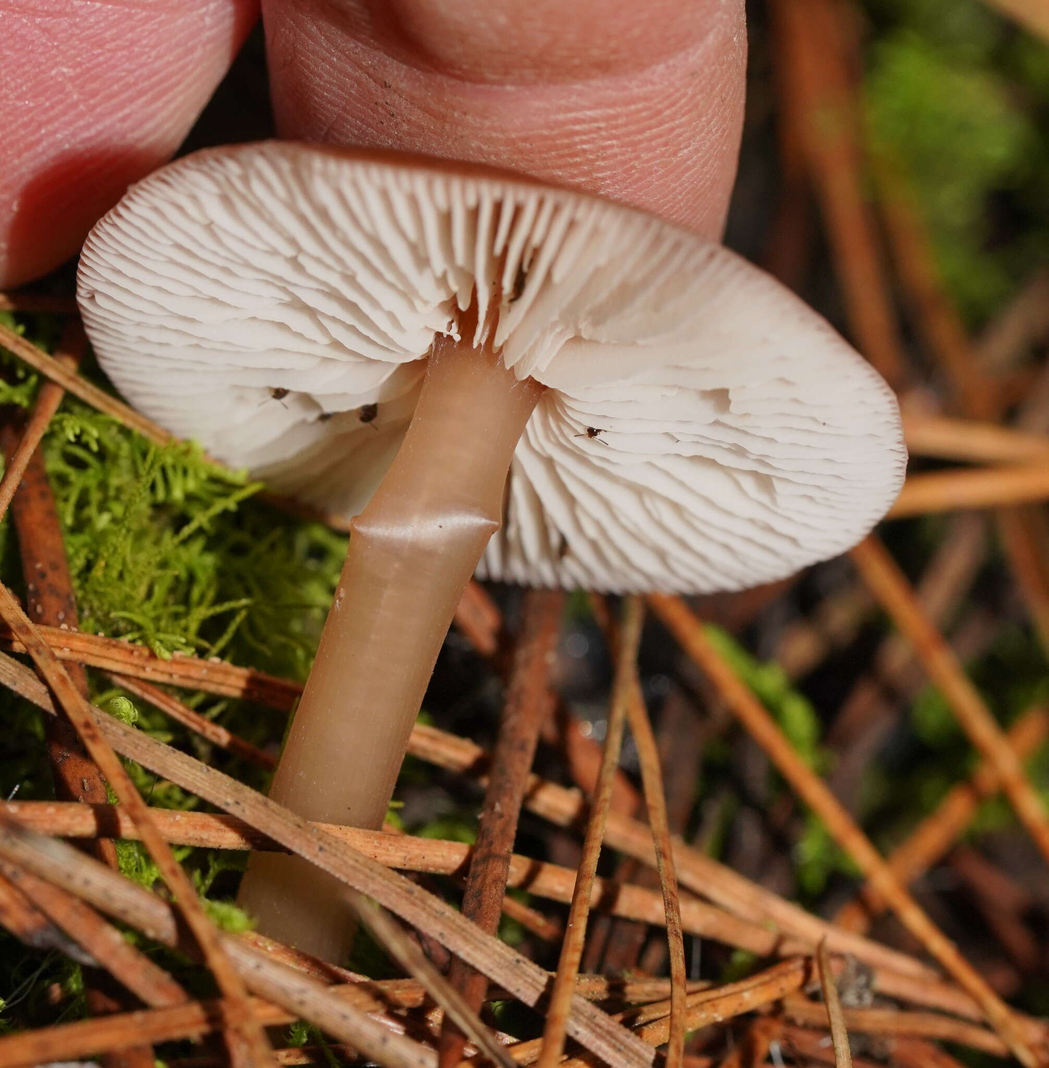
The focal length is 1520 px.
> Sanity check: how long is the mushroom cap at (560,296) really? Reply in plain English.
Based on the photo, the length of the mushroom cap at (560,296) is estimated at 31 mm.
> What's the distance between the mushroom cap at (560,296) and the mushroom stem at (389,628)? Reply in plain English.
The estimated distance from the mushroom stem at (389,628) to the mushroom cap at (560,296) is 14 mm.
